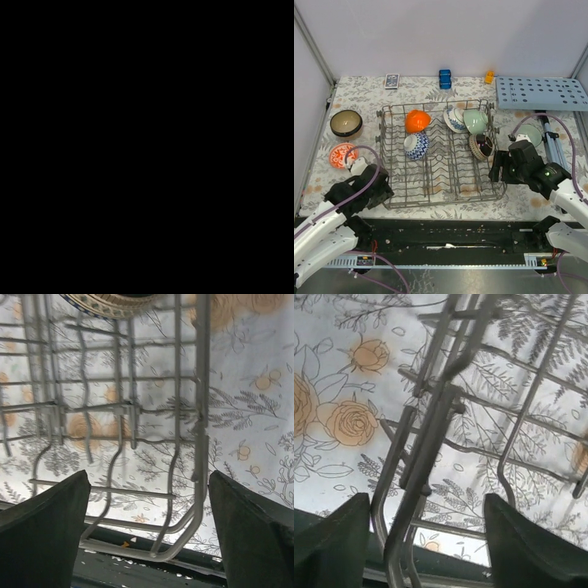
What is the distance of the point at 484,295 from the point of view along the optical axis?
0.199 m

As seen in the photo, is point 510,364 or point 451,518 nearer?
point 510,364

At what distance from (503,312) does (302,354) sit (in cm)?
11.4

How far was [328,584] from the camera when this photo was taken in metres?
0.089

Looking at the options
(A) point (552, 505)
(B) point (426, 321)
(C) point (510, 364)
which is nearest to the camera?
(B) point (426, 321)

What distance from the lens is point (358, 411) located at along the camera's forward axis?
19.8 centimetres

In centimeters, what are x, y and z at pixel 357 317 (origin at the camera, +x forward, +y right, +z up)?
(18.4, -4.4, 6.5)

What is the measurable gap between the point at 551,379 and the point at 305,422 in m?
0.153

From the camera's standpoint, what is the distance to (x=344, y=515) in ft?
0.364

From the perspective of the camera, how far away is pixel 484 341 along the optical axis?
0.681 ft

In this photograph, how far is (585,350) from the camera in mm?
229

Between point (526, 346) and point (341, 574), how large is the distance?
171 mm

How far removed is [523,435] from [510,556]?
13.9cm

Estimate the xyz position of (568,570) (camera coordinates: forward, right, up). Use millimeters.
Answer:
(66, 24, -25)

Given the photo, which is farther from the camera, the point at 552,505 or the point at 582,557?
the point at 552,505

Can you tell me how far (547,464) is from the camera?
0.814 ft

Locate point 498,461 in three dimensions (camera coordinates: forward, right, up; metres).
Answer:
(0.236, 0.038, -0.014)

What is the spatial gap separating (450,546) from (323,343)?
0.512 ft

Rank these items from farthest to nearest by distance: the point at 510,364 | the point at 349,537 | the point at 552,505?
the point at 552,505 > the point at 510,364 > the point at 349,537

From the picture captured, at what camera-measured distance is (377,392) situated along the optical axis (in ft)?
0.651

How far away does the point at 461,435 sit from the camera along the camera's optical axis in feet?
0.727

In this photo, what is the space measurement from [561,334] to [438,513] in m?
0.139

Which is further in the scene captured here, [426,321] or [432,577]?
[432,577]
